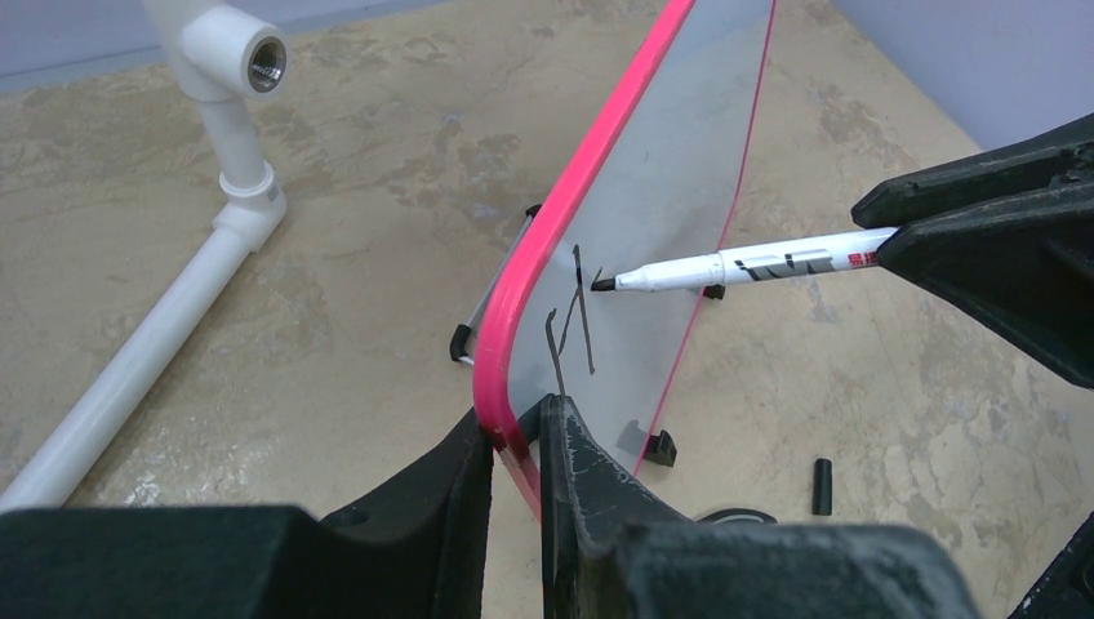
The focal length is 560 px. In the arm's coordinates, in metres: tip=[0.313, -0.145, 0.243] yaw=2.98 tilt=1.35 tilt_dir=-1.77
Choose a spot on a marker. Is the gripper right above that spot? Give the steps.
Marker: at (837, 252)
Where the gripper would land: (525, 405)
Gap right in the picture: about 0.077 m
Gap up in the picture: about 0.035 m
Picture right, in the arm's axes = (cos(yaw), sin(yaw)) = (cos(2.98), sin(2.98)) = (-0.987, 0.161)
Picture up, in the arm's axes = (-sin(yaw), cos(yaw)) = (-0.161, -0.987)
Move = gap right * picture right + gap up * picture up = 0.077 * (-0.987, 0.161) + 0.035 * (-0.161, -0.987) = (-0.082, -0.022) m
Goal = tip + move = (0.313, -0.145) + (-0.082, -0.022) = (0.231, -0.167) m
Distance to move = sqrt((-0.082)^2 + (-0.022)^2) = 0.085 m
Lined up (within 0.02 m)? 0.085 >= 0.02, so no
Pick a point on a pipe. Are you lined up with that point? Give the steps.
Pipe: at (226, 48)
Where the gripper would land: (525, 405)
Gap right in the picture: about -0.140 m
Gap up in the picture: about 0.184 m
Picture right, in the arm's axes = (cos(yaw), sin(yaw)) = (cos(2.98), sin(2.98)) = (-0.987, 0.161)
Picture up, in the arm's axes = (-sin(yaw), cos(yaw)) = (-0.161, -0.987)
Move = gap right * picture right + gap up * picture up = -0.140 * (-0.987, 0.161) + 0.184 * (-0.161, -0.987) = (0.109, -0.204) m
Goal = tip + move = (0.313, -0.145) + (0.109, -0.204) = (0.422, -0.349) m
Distance to move = sqrt(0.109^2 + (-0.204)^2) = 0.231 m
Lined up (within 0.02 m)? 0.231 >= 0.02, so no
